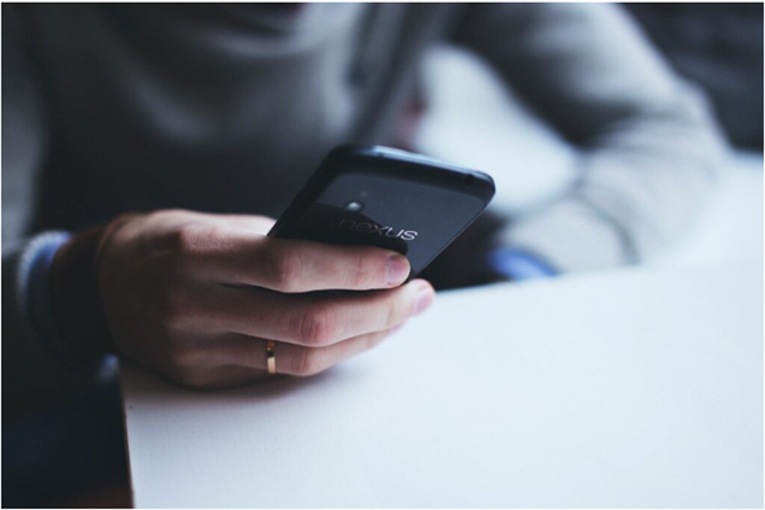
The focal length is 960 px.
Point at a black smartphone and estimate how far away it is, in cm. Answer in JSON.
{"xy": [386, 203], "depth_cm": 32.8}
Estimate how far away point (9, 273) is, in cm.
42.7
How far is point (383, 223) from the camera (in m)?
0.339
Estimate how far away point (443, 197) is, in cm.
33.1
